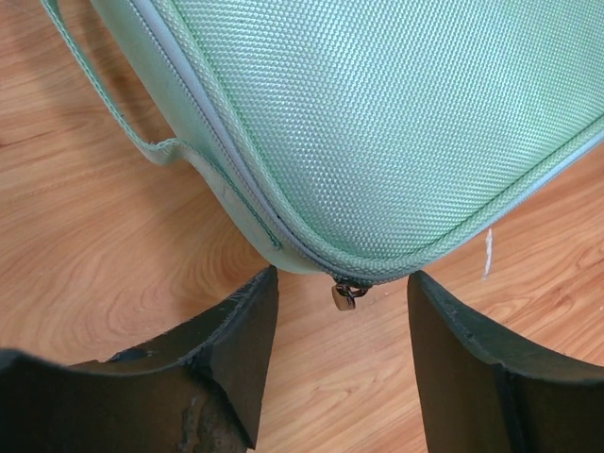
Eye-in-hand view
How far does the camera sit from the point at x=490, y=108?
around 5 in

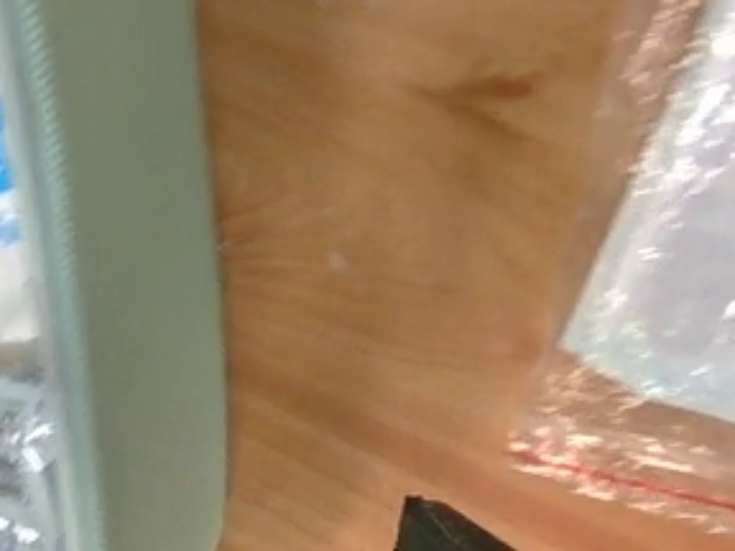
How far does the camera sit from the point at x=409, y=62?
around 9 in

